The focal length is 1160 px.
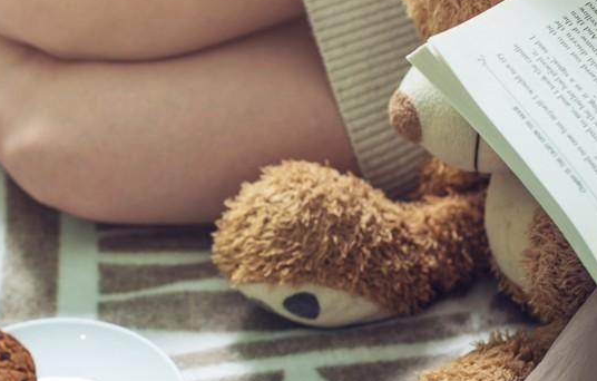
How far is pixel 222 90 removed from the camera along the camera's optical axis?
0.89 m

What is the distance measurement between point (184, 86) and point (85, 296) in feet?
0.58

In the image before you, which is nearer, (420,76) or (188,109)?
(420,76)

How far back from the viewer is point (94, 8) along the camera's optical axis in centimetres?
87

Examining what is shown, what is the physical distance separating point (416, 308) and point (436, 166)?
11 centimetres

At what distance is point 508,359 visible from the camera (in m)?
0.76

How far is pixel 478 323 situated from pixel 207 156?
0.24m

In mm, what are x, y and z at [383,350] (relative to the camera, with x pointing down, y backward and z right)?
(115, -844, 62)

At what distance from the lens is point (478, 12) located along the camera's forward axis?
688mm

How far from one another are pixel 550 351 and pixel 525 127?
161 mm

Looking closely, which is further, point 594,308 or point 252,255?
point 252,255

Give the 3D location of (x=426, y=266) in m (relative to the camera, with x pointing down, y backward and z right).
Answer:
(0.06, -0.84, 0.09)

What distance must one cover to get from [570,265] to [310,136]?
10.2 inches

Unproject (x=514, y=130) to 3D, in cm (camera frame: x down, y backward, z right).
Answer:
(-3, -59, 11)

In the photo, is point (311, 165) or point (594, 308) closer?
point (594, 308)

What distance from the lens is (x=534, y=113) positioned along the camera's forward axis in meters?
0.59

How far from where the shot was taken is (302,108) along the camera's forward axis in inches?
35.3

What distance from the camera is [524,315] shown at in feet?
2.78

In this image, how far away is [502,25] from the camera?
2.02ft

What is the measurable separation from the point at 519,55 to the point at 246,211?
0.91 ft

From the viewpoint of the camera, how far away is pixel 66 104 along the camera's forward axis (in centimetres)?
90
